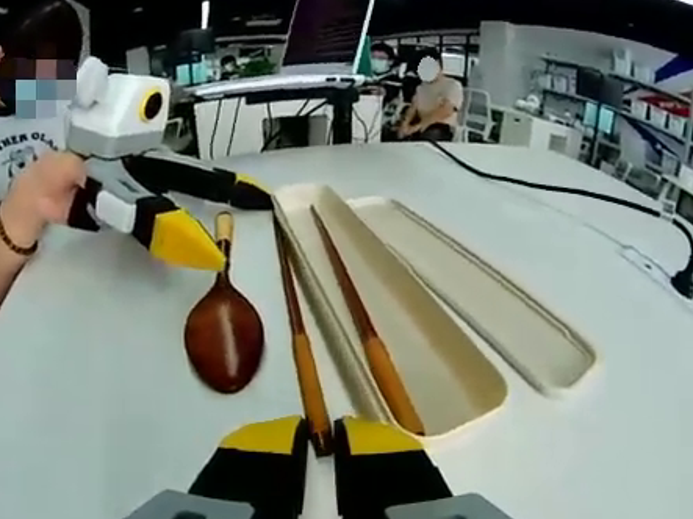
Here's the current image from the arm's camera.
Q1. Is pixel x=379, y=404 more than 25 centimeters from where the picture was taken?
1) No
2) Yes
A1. 1

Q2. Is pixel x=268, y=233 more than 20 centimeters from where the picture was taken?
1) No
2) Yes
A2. 2

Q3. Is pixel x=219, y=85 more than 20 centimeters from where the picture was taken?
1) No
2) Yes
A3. 2

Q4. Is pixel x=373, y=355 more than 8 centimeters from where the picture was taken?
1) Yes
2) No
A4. 1

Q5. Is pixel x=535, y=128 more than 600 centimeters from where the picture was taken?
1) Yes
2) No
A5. 2

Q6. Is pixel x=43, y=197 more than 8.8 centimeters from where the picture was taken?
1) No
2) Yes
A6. 2

